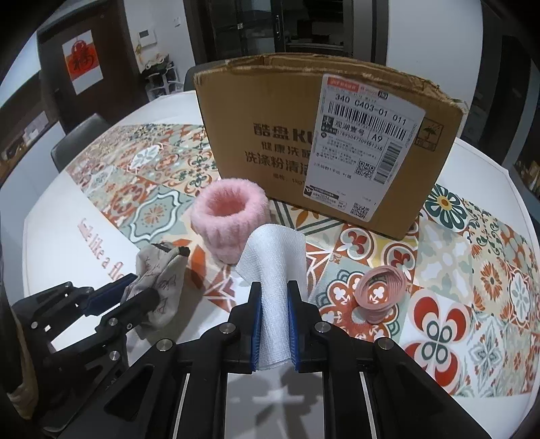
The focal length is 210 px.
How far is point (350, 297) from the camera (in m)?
0.168
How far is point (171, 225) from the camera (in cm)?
23.5
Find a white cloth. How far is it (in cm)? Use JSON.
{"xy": [272, 258], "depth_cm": 11.9}
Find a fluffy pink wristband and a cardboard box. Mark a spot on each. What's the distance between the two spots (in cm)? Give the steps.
Fluffy pink wristband: pixel (223, 230), depth ≈ 16.3 cm
Cardboard box: pixel (259, 104), depth ≈ 14.7 cm
Gap across the image ≈ 10.7 cm
Depth gap = 16.3 - 14.7 = 1.6 cm
Distance = √(gap across the image² + depth gap²) = √(10.7² + 1.6²) = 10.8 cm
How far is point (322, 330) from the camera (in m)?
0.076
